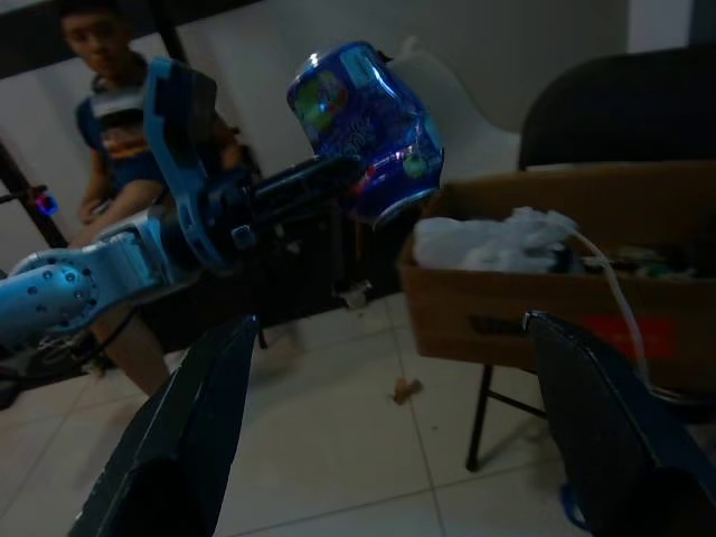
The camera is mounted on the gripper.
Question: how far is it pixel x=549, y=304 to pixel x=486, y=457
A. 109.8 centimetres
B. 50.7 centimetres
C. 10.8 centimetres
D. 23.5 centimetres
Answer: B. 50.7 centimetres

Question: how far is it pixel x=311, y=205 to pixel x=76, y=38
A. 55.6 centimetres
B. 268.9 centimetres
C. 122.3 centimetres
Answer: C. 122.3 centimetres

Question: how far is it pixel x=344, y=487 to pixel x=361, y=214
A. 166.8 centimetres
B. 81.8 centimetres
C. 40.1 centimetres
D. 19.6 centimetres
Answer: B. 81.8 centimetres

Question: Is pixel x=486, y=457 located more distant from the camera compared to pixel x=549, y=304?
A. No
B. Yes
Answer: B. Yes

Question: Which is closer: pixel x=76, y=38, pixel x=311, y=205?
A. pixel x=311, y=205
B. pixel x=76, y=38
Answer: A. pixel x=311, y=205

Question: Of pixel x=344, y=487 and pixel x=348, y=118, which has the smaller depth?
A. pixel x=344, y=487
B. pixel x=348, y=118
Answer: B. pixel x=348, y=118

